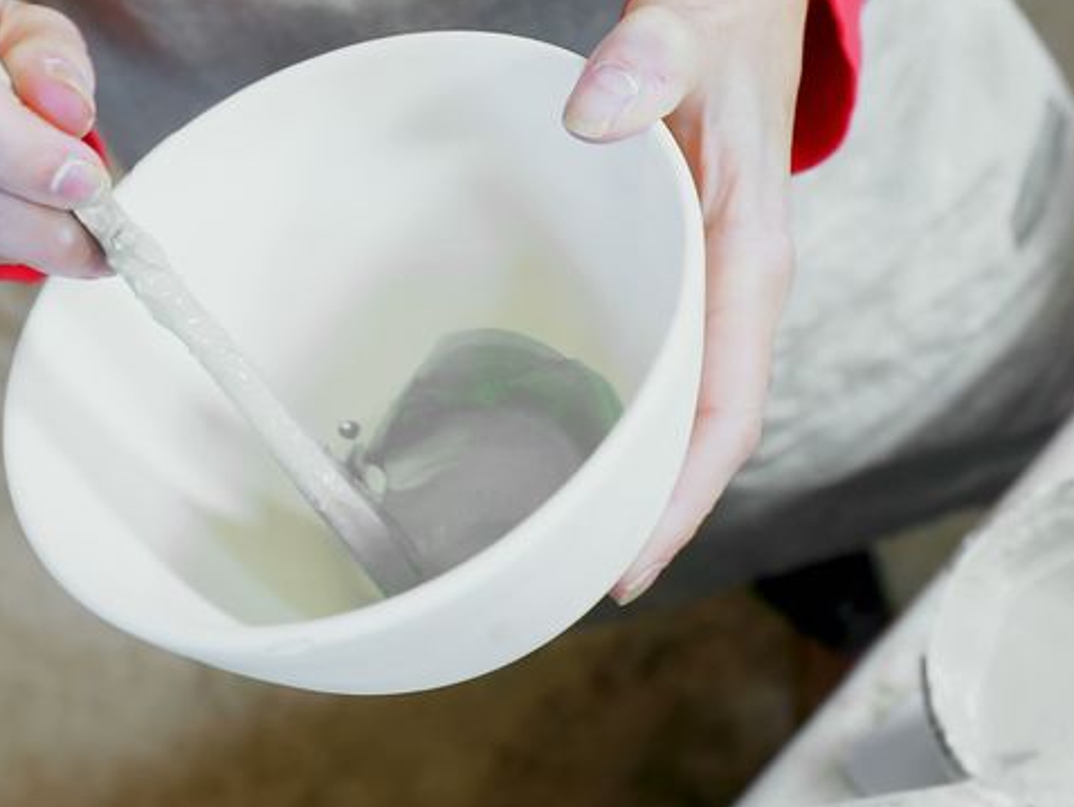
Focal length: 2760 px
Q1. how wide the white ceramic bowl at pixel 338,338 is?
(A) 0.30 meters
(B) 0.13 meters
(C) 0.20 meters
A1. C

